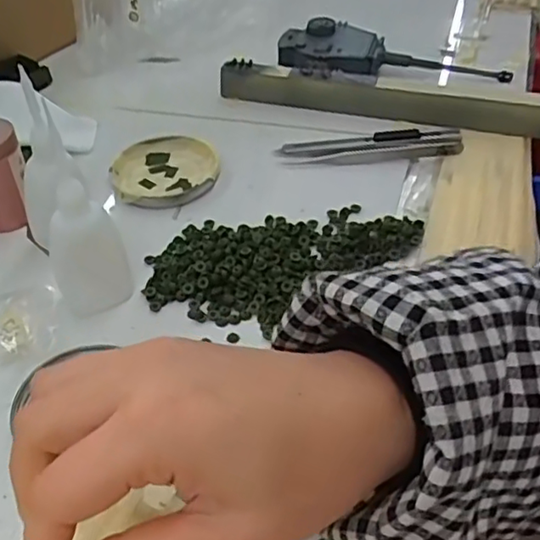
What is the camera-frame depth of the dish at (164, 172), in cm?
46.0
